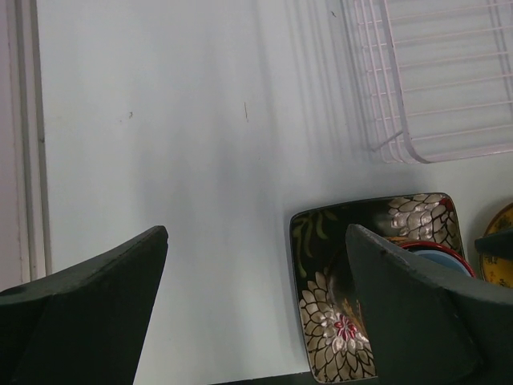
Getting the black square floral plate at (x=339, y=350) to the rack at (x=434, y=63) means moving it which way on screen, right or left?
1) left
2) right

2

To be placed on the rack at (x=434, y=63), does the black square floral plate at (x=339, y=350) have to go down or up in the frame?
1) down
2) up

2

Along the gripper's pointing axis, does a displacement of 200 mm leave the fingertips short of the plane level with the rack at (x=434, y=63)?
1) No
2) Yes

2

